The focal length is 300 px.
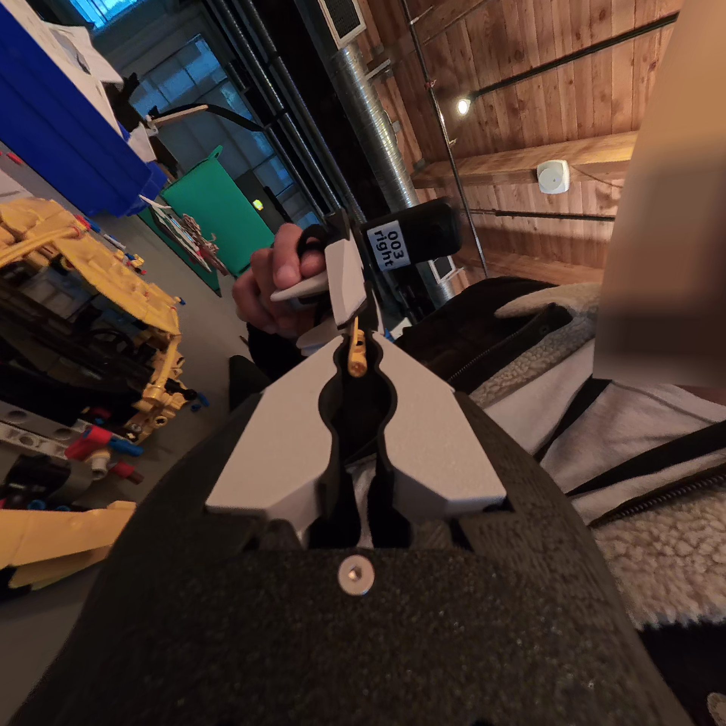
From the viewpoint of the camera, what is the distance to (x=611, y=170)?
2099 mm

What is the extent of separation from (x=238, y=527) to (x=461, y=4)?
3394 mm

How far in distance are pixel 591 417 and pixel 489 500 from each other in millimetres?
260

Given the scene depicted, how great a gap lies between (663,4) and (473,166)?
1.64m

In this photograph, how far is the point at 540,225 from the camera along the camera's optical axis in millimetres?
3322

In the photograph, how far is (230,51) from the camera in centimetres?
498.0

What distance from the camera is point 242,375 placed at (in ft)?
1.42

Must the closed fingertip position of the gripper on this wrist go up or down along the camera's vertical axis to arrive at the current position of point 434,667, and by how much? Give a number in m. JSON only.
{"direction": "down", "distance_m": 0.055}

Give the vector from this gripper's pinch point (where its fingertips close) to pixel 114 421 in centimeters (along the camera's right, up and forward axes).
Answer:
(-13.4, -4.6, 1.2)

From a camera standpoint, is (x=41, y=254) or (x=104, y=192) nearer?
(x=41, y=254)

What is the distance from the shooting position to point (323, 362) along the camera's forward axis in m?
0.11

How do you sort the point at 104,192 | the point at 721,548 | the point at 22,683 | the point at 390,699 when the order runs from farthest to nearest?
1. the point at 104,192
2. the point at 721,548
3. the point at 22,683
4. the point at 390,699

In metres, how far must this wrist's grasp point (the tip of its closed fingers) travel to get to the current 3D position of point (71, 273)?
0.17

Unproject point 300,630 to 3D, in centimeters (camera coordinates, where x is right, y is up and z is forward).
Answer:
(-0.9, -3.8, 4.4)

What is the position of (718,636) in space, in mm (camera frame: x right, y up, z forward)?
(165, -127, 142)

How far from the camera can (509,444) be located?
7.8 cm

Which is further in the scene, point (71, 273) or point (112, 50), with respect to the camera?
point (112, 50)

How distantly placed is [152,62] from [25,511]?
7.42 meters

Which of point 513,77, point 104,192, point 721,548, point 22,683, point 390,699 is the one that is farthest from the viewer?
point 513,77

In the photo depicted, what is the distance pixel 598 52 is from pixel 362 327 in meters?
3.19

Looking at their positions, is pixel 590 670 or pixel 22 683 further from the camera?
pixel 22 683

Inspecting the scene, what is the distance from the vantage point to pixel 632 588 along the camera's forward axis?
15.7cm

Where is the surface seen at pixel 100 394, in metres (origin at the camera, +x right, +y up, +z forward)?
(-0.125, -0.015, 0.145)

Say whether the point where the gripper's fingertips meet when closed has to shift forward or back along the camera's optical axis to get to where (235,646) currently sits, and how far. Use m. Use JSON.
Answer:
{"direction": "back", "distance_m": 0.110}

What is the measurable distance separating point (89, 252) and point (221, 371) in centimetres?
26.3

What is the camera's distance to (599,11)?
191.0 centimetres

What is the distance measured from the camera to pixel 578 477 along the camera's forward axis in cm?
24.0
